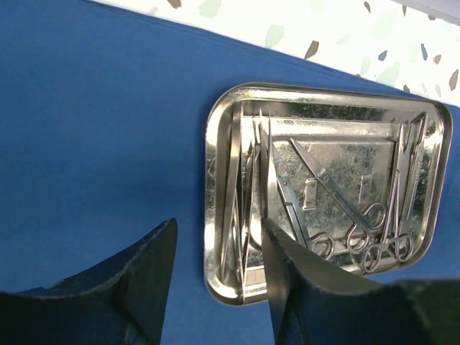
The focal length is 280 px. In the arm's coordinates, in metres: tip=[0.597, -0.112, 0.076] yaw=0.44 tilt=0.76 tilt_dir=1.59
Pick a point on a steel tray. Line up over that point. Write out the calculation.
Steel tray: at (348, 129)
Spot straight below the gripper: (195, 198)
Error right in the picture ~ 0.132 m
Error up in the picture ~ 0.048 m
Picture right, in the arm's axes = (cos(yaw), sin(yaw)) = (cos(0.44), sin(0.44)) = (0.905, 0.426)
Picture up, in the arm's axes = (-sin(yaw), cos(yaw)) = (-0.426, 0.905)
Move = error right * picture right + error up * picture up = 0.132 * (0.905, 0.426) + 0.048 * (-0.426, 0.905) = (0.099, 0.100) m
Target = tip + move = (0.597, -0.112) + (0.099, 0.100) = (0.696, -0.012) m
Length of the move = sqrt(0.099**2 + 0.100**2) = 0.141 m
Lined up already (within 0.02 m)? 0.141 >= 0.02, so no
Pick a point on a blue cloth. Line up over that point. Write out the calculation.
Blue cloth: at (111, 90)
Spot straight below the gripper: (195, 198)
Error right in the picture ~ -0.050 m
Error up in the picture ~ 0.071 m
Picture right, in the arm's axes = (cos(yaw), sin(yaw)) = (cos(0.44), sin(0.44)) = (0.905, 0.426)
Picture up, in the arm's axes = (-sin(yaw), cos(yaw)) = (-0.426, 0.905)
Move = error right * picture right + error up * picture up = -0.050 * (0.905, 0.426) + 0.071 * (-0.426, 0.905) = (-0.075, 0.043) m
Target = tip + move = (0.597, -0.112) + (-0.075, 0.043) = (0.522, -0.069) m
Length of the move = sqrt((-0.075)**2 + 0.043**2) = 0.086 m
Lined up already (within 0.02 m)? 0.086 >= 0.02, so no
